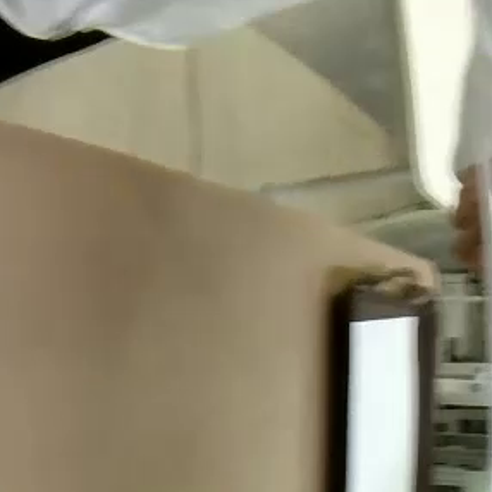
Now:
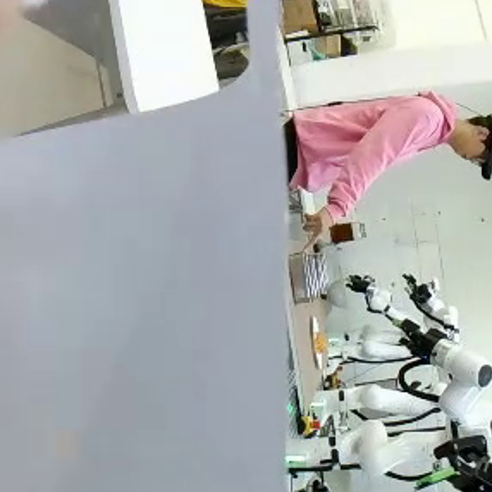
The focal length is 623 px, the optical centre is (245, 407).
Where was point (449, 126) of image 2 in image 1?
out of view
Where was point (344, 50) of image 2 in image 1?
out of view
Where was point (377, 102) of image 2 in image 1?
out of view
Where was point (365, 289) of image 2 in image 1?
out of view
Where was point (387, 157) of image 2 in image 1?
out of view
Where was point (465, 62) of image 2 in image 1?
out of view
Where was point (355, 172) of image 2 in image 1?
out of view
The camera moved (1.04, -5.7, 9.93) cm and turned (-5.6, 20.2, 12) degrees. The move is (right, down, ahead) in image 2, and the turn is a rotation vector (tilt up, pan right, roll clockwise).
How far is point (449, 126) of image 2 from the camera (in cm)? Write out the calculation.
In image 1: out of view, so can't triangulate
Estimated depth ≈ 212.9 cm
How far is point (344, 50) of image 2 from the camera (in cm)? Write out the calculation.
In image 1: out of view, so can't triangulate
Estimated depth ≈ 366.2 cm
